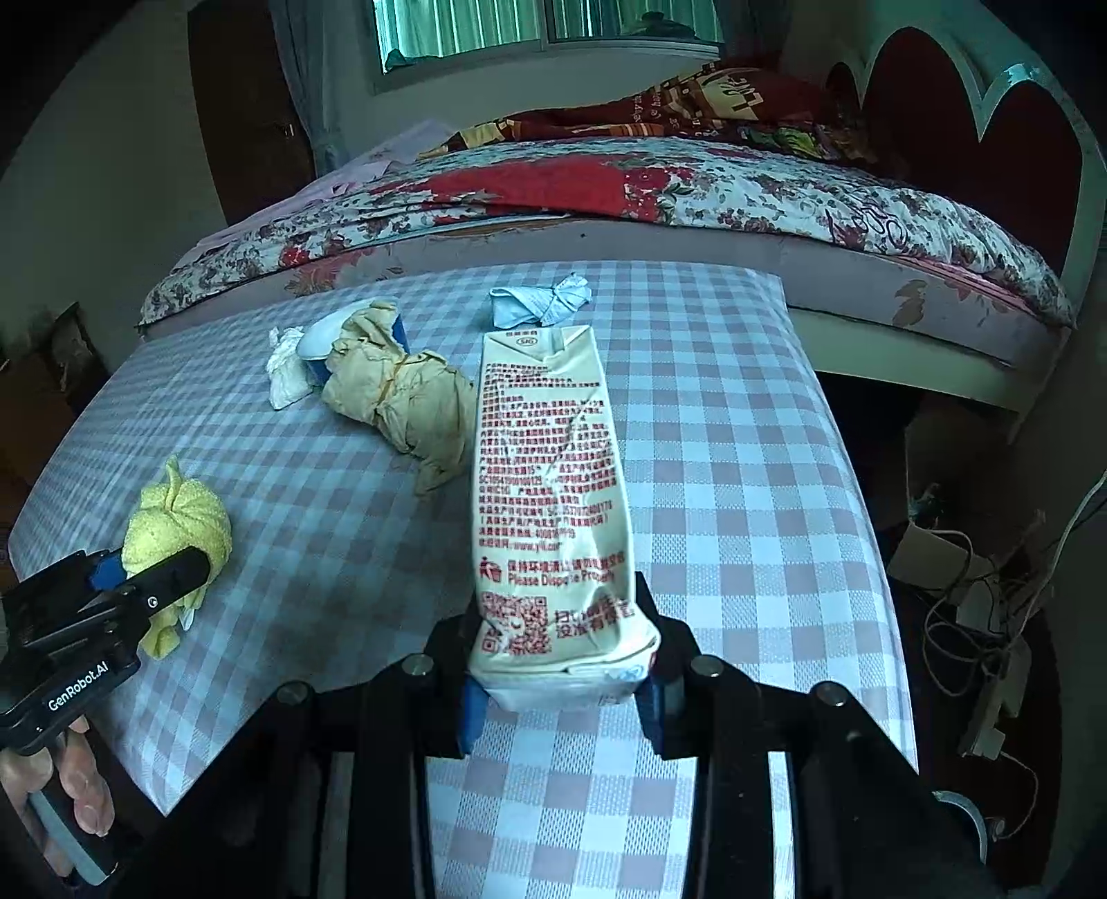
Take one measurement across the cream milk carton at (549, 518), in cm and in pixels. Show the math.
Physical span ≈ 3.3 cm
Endpoints: (472, 518), (629, 518)
Span in the image = 629 - 472 = 157 px
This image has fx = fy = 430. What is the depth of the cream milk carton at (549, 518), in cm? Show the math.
Distance from the camera = focal length * physical span / span in the image = 430 * 3.3 / 157 = 9.0 cm
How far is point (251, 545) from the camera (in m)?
0.200
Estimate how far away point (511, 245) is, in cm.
44.7
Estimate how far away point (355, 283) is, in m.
0.505
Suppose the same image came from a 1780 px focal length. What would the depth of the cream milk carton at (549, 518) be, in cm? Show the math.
Distance from the camera = focal length * physical span / span in the image = 1780 * 3.3 / 157 = 37.4 cm
